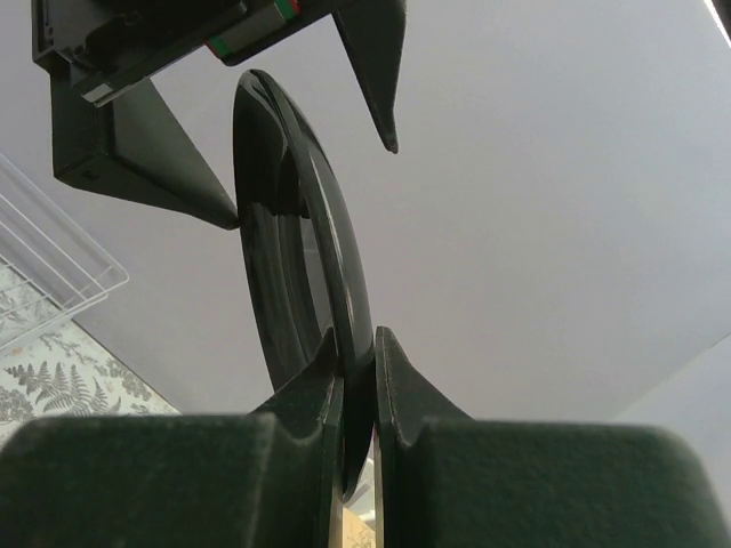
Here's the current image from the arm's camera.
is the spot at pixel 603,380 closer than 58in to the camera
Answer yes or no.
yes

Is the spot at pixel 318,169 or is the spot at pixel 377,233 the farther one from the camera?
the spot at pixel 377,233

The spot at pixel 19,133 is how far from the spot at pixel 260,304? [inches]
approx. 23.4in

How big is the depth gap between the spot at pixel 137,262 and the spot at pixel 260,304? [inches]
approx. 16.9in

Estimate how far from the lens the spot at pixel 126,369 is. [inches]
approx. 25.9in

